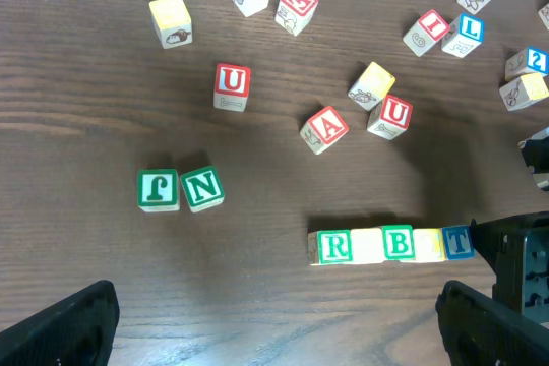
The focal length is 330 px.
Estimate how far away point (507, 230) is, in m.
0.222
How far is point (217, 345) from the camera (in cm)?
27.3
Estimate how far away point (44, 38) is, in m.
0.301
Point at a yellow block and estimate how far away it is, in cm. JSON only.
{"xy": [377, 79], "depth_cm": 32.2}
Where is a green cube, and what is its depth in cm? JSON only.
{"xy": [158, 188], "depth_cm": 26.2}
